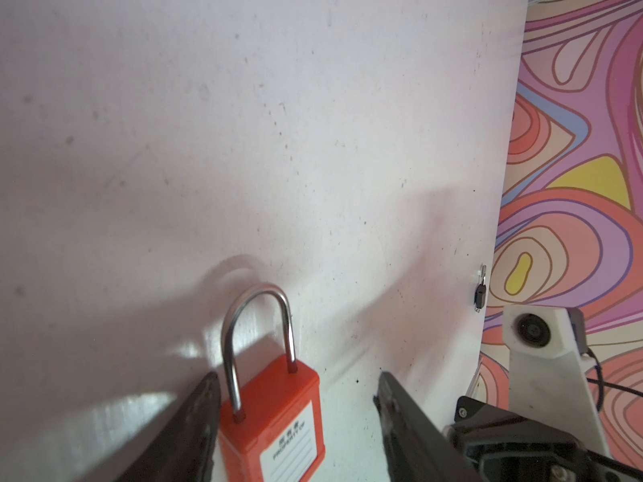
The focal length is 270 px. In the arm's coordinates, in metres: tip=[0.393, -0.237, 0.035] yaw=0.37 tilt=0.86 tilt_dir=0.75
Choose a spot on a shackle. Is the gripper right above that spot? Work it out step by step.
Shackle: at (227, 347)
Spot straight below the gripper: (253, 362)
Gap right in the image ≈ -0.014 m
Gap up in the image ≈ 0.014 m
Image right, in the arm's axes = (cos(yaw), sin(yaw)) = (cos(0.37), sin(0.37)) = (0.932, 0.362)
Image up, in the arm's axes = (-sin(yaw), cos(yaw)) = (-0.362, 0.932)
Move = gap right × image right + gap up × image up = -0.014 × (0.932, 0.362) + 0.014 × (-0.362, 0.932) = (-0.018, 0.008) m
Target = tip + move = (0.393, -0.237) + (-0.018, 0.008) = (0.375, -0.229) m
Distance to move = √((-0.018)² + 0.008²) = 0.01970 m
Lined up (within 0.02 m)? 0.01970 < 0.02, so yes
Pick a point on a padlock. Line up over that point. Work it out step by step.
Padlock: at (273, 447)
Spot straight below the gripper: (253, 362)
Gap right in the image ≈ -0.007 m, ignoring height (the point only appears right of the landing spot because of the viewpoint)
Gap up in the image ≈ -0.019 m
Image right, in the arm's axes = (cos(yaw), sin(yaw)) = (cos(0.37), sin(0.37)) = (0.932, 0.362)
Image up, in the arm's axes = (-sin(yaw), cos(yaw)) = (-0.362, 0.932)
Move = gap right × image right + gap up × image up = -0.007 × (0.932, 0.362) + (-0.019) × (-0.362, 0.932) = (0.000, -0.020) m
Target = tip + move = (0.393, -0.237) + (0.000, -0.020) = (0.393, -0.257) m
Distance to move = √(0.000² + (-0.020)²) = 0.02000 m
Already lined up (within 0.02 m)? 0.02000 ≥ 0.02, so no
